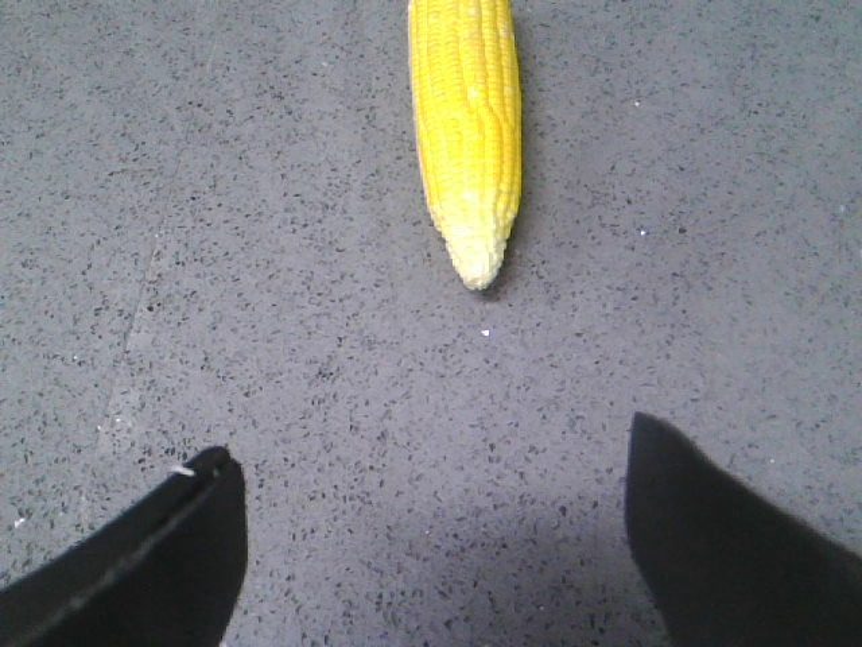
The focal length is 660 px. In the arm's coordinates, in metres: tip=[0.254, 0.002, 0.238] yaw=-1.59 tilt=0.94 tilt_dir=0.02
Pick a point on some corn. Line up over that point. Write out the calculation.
Corn: pixel (465, 84)
Where the gripper would land: (463, 610)
Offset right in the picture ≈ 0.010 m
Offset up in the picture ≈ 0.199 m
Picture right, in the arm's axes = (cos(yaw), sin(yaw)) = (cos(-1.59), sin(-1.59)) = (-0.019, -1.000)
Picture up, in the arm's axes = (-sin(yaw), cos(yaw)) = (1.000, -0.019)
Move = offset right × picture right + offset up × picture up = 0.010 × (-0.019, -1.000) + 0.199 × (1.000, -0.019) = (0.199, -0.014) m
Target = tip + move = (0.254, 0.002) + (0.199, -0.014) = (0.453, -0.012) m
Length of the move = √(0.199² + (-0.014)²) = 0.199 m
Lined up before moving (within 0.02 m)? 0.199 ≥ 0.02, so no
